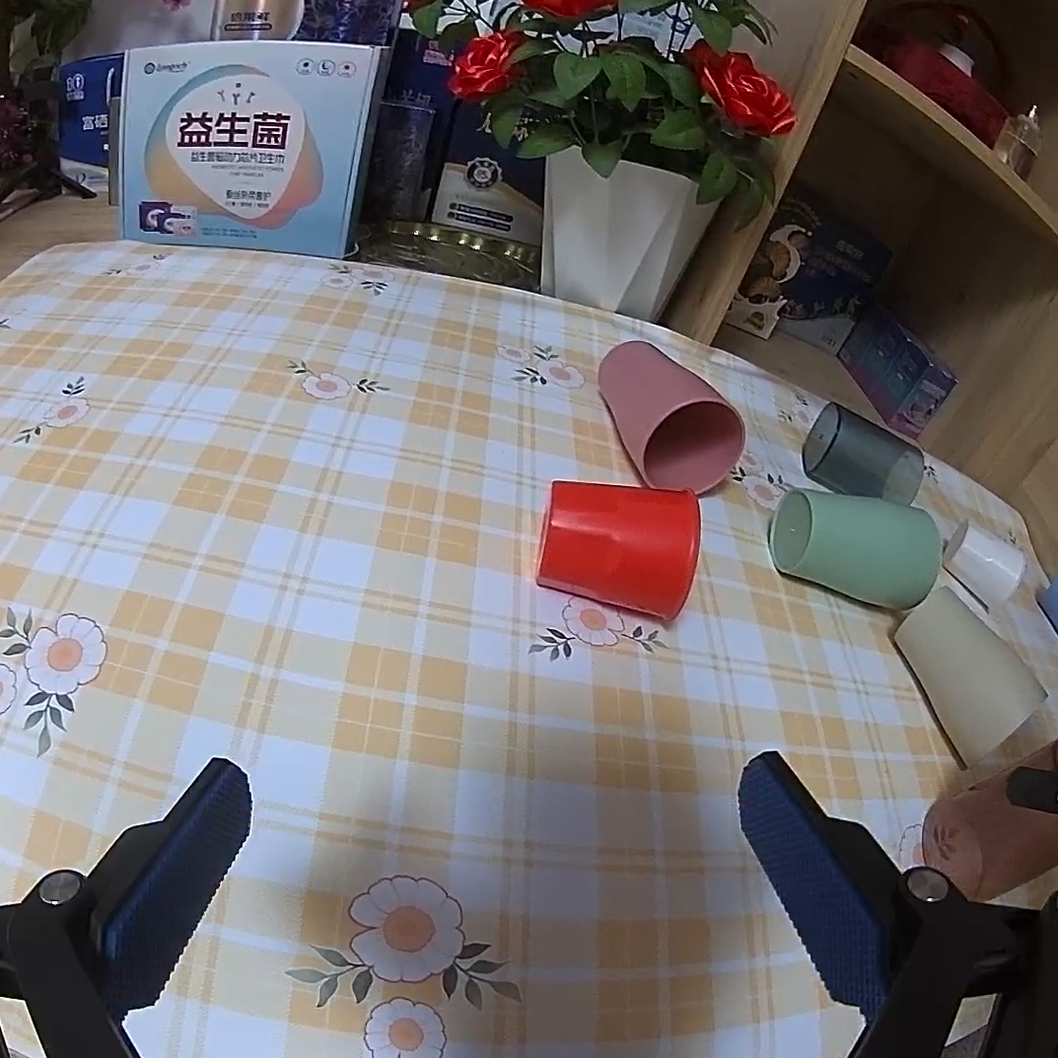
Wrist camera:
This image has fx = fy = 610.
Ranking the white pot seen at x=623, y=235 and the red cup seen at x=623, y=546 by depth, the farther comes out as the white pot.
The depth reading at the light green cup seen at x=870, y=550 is 31.5 cm.
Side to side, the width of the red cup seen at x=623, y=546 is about 6.9 cm.
